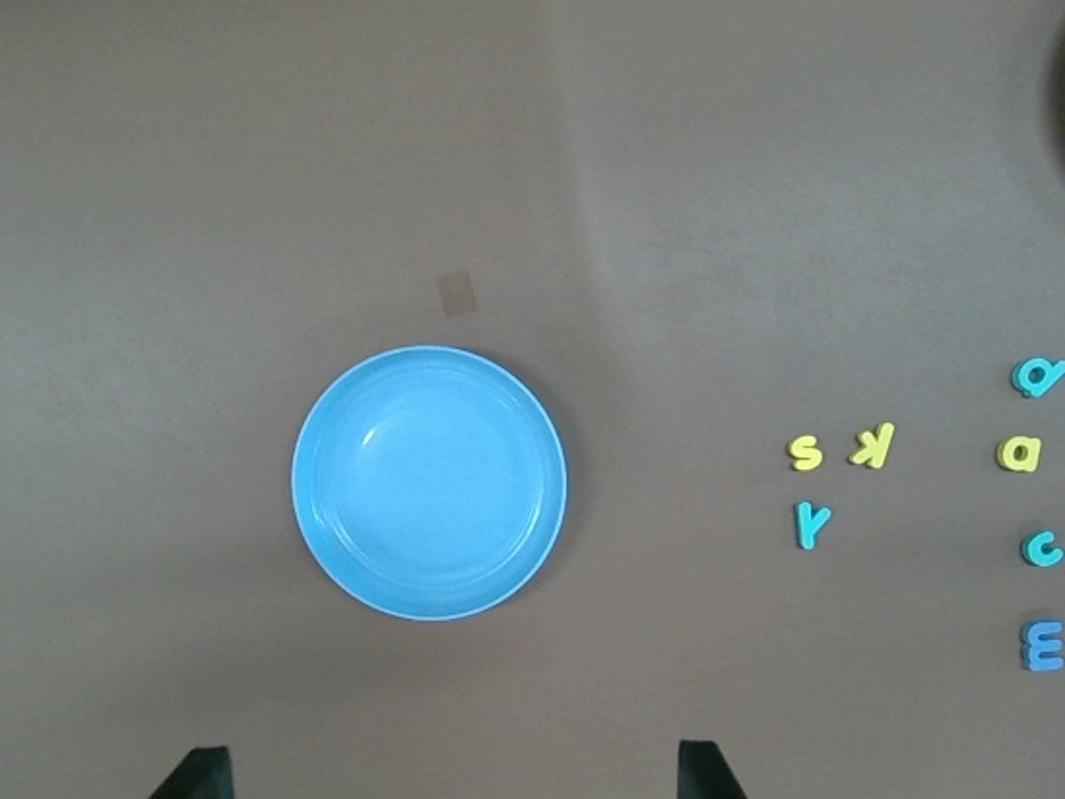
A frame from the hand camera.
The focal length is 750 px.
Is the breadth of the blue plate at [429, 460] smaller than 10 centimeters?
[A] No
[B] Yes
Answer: A
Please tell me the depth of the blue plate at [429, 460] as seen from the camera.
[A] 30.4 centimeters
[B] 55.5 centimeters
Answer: B
